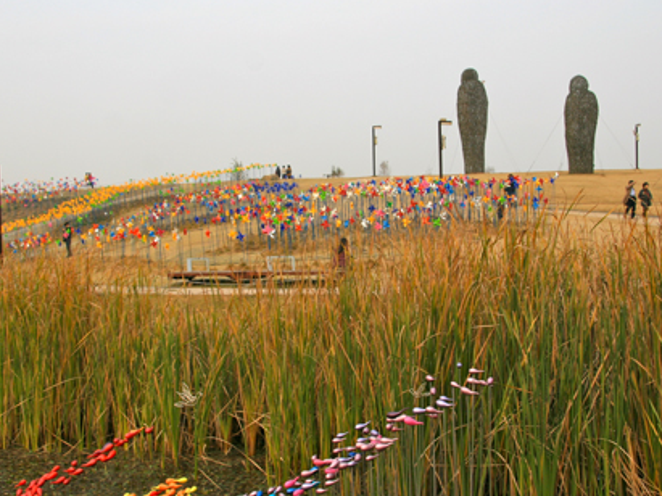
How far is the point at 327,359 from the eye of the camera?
370 cm

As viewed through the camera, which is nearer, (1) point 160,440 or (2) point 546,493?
(2) point 546,493

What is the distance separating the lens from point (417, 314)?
3.48 m

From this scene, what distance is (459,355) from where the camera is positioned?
135 inches

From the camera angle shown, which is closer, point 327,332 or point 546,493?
point 546,493

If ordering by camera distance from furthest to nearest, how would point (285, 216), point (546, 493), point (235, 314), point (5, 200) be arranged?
point (5, 200)
point (285, 216)
point (235, 314)
point (546, 493)

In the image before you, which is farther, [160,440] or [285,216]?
[285,216]

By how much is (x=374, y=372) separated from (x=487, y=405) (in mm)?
564

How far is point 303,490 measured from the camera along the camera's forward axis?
3439mm

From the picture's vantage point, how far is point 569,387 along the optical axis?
3.26 metres

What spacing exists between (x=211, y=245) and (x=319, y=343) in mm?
16195

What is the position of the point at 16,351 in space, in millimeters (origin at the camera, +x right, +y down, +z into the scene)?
(-2014, 667, 4692)

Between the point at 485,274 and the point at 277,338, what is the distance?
3.92ft

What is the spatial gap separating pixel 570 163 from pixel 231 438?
101 ft

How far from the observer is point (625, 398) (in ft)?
10.5

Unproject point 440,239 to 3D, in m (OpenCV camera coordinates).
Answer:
(0.60, -0.05, 4.05)

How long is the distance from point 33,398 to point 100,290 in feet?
2.74

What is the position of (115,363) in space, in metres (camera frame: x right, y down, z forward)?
(-1.35, 0.72, 4.58)

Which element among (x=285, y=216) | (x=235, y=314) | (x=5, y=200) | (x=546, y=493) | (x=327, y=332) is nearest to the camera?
(x=546, y=493)

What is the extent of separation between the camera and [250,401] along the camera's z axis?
13.9 feet

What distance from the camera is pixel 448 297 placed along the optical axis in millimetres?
3432

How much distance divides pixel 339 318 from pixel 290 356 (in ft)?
1.22

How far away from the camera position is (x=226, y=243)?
1957 centimetres
